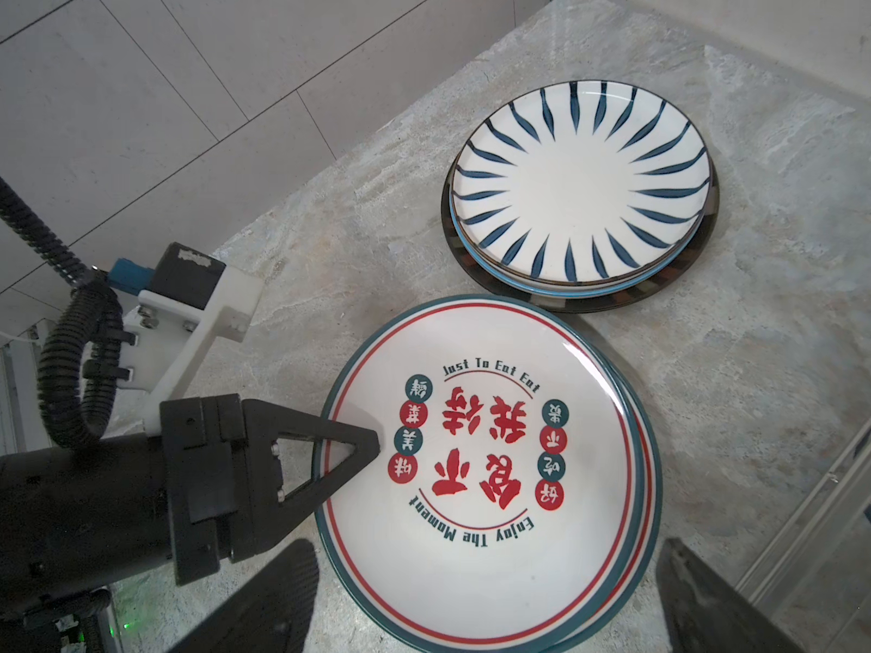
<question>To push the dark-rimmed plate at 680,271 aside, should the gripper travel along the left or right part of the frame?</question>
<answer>Right.</answer>
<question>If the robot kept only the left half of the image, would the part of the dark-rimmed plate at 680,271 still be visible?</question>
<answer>No.</answer>
